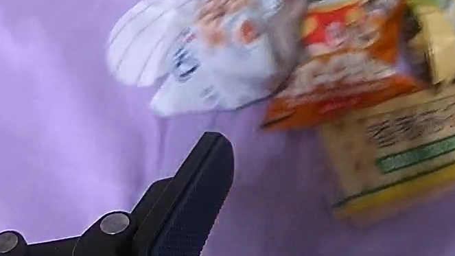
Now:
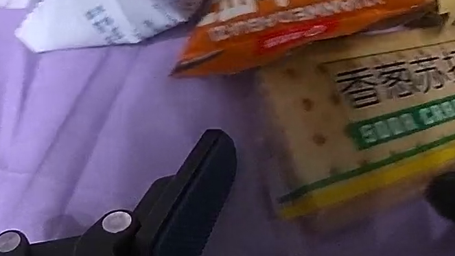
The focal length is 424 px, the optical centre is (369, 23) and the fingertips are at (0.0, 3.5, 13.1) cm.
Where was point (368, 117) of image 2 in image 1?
[389, 153]
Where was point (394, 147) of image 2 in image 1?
[408, 172]
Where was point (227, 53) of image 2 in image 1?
[296, 115]
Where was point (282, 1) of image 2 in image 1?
[330, 85]
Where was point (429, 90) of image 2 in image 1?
[432, 133]
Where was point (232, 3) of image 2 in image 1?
[298, 85]
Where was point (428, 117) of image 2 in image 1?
[431, 151]
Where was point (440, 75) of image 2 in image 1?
[440, 122]
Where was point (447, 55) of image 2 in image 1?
[446, 107]
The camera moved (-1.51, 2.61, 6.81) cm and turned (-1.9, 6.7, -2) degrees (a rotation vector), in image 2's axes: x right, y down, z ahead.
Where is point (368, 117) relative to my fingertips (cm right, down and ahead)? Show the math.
Same point in image 1: (389, 153)
Lens distortion: small
With the camera's turn undone = (389, 153) rotated by (1.9, -6.7, 2) degrees = (335, 138)
Shift in x = 335 - 368 = -33 px
Pixels from centre = 335 - 369 = -34 px
Depth = (focal length * move right - pixels from centre * move ahead) / shift = (424 * (-1.51) - (-34) * 6.81) / (-33) = (-640.24 - (-231.54)) / (-33) = -408.7 / (-33) = 12.4 cm
Right of the camera = (x - centre x) * depth / focal length = (368 - 369) * 12.4 / 424 = 0.0 cm
Down from the camera = (y - centre y) * depth / focal length = (117 - 23) * 12.4 / 424 = 2.7 cm
Offset = (right, down, depth) - fingertips = (0.0, 2.7, 12.4) - (0.0, 3.5, 13.1) = (0.0, -0.8, -0.7) cm
Would the fingertips close on that exact spot? yes
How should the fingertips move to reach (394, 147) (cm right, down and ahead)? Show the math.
Same point in image 1: (408, 172)
Lens distortion: small
With the camera's turn undone = (408, 172) rotated by (1.9, -6.7, 2) degrees = (353, 156)
Shift in x = 353 - 394 = -41 px
Pixels from centre = 353 - 369 = -16 px
Depth = (focal length * move right - pixels from centre * move ahead) / shift = (424 * (-1.51) - (-16) * 6.81) / (-41) = (-640.24 - (-108.96)) / (-41) = -531.28 / (-41) = 13.0 cm
Right of the camera = (x - centre x) * depth / focal length = (394 - 369) * 13.0 / 424 = 0.8 cm
Down from the camera = (y - centre y) * depth / focal length = (147 - 23) * 13.0 / 424 = 3.8 cm
Offset = (right, down, depth) - fingertips = (0.8, 3.8, 13.0) - (0.0, 3.5, 13.1) = (0.8, 0.3, -0.1) cm
Would the fingertips close on that exact spot? yes
